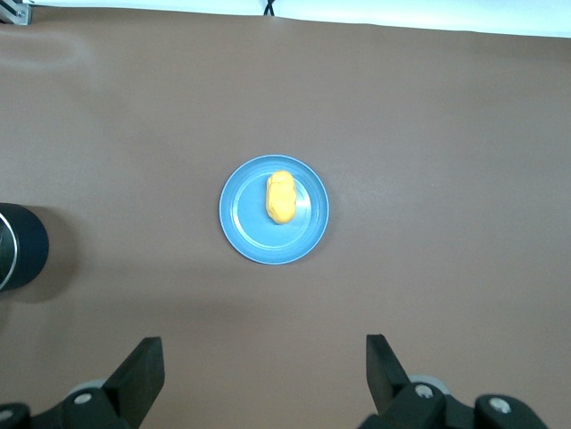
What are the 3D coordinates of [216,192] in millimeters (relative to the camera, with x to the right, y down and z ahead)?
(-133, -43, 644)

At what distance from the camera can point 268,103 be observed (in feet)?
2.13

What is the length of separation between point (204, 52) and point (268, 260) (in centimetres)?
40.8

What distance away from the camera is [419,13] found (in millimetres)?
647

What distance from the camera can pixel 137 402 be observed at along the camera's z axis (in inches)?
4.84

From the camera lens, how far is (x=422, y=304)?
649 mm

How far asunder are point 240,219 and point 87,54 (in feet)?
1.39

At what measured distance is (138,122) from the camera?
25.27 inches

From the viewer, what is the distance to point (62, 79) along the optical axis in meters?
0.64

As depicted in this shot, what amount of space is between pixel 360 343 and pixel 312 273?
0.16 meters

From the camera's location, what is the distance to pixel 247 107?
2.123 feet

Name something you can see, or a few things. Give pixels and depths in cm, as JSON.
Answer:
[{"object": "potato", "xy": [281, 197], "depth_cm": 60.4}, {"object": "plate", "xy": [251, 228], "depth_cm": 63.7}]

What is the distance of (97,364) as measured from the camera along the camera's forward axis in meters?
0.63

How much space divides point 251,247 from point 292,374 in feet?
0.82

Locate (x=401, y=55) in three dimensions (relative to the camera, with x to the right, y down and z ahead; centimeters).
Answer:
(21.9, -30.7, 65.8)
